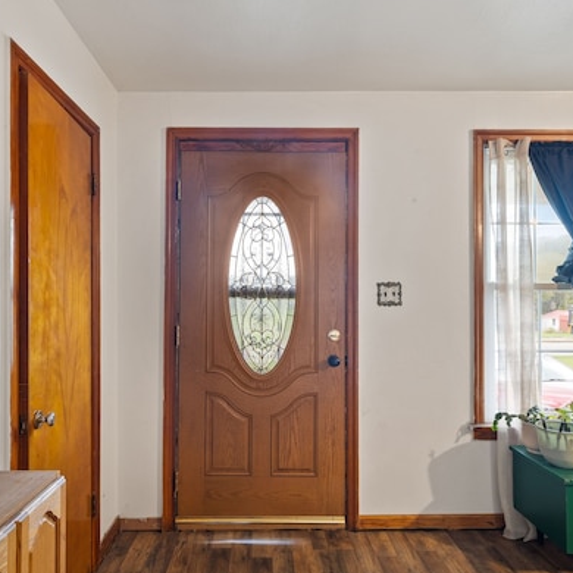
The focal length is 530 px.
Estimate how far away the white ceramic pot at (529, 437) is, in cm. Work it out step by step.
Endpoints: (526, 422), (530, 451)
True size ≈ 15.5 cm
Size in pixels = √((530 - 526)² + (451 - 422)²) = 29 px
Depth = focal length × true size / size in pixels = 530 × 15.5 / 29 = 283.3 cm
